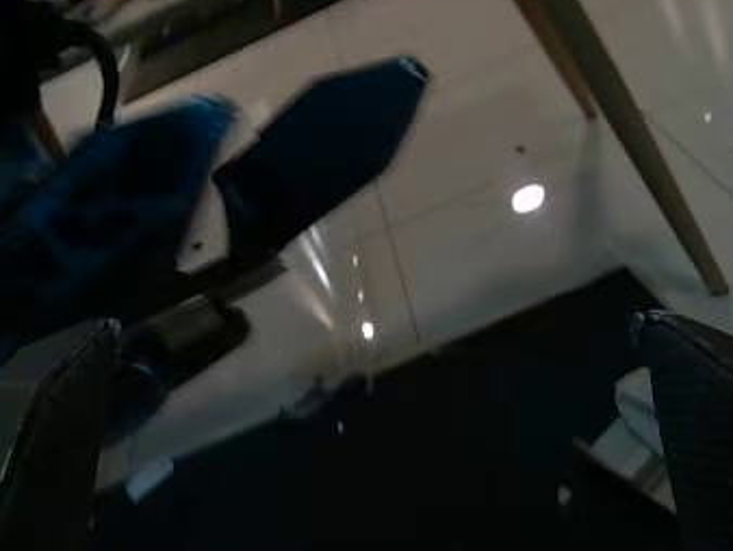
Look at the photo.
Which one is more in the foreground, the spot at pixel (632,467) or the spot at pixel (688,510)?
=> the spot at pixel (688,510)
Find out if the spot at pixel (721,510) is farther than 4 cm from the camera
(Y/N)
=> Y
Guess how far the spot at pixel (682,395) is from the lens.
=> 9.7 cm
